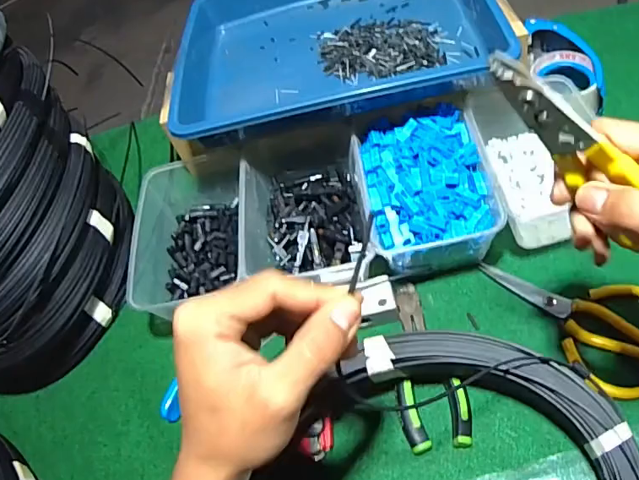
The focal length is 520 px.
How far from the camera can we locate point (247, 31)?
2.031ft

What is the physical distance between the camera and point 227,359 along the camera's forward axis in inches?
9.12

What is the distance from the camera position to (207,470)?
23.5cm

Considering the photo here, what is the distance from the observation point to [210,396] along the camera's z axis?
228mm

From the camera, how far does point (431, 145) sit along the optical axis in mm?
473

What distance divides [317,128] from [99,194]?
0.25m

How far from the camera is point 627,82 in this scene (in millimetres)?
535

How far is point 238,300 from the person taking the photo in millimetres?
238

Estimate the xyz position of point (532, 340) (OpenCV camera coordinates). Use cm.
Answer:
(17.6, 9.1, 41.2)

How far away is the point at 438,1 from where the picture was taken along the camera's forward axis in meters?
0.56

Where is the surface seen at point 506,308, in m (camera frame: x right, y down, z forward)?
(0.162, 0.065, 0.438)

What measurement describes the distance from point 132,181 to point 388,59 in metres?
0.37

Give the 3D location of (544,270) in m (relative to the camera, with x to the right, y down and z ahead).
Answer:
(0.203, 0.033, 0.444)

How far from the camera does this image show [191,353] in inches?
9.17

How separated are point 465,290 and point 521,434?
5.68 inches
